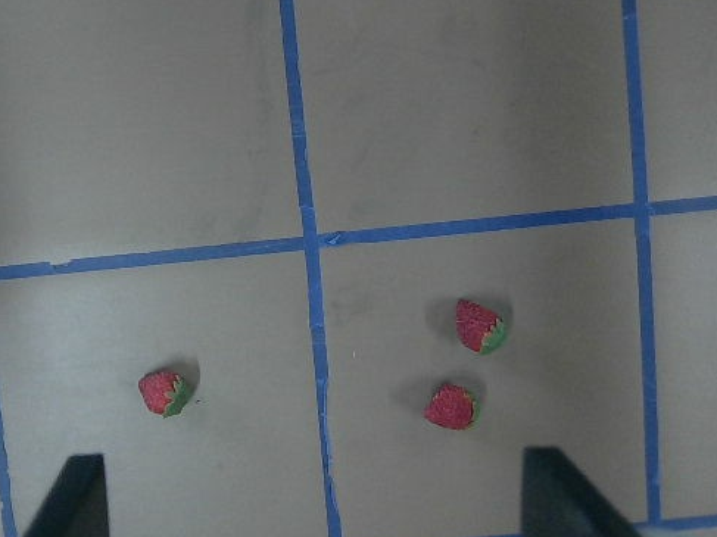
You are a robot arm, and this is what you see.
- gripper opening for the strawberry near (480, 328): 3.2 cm
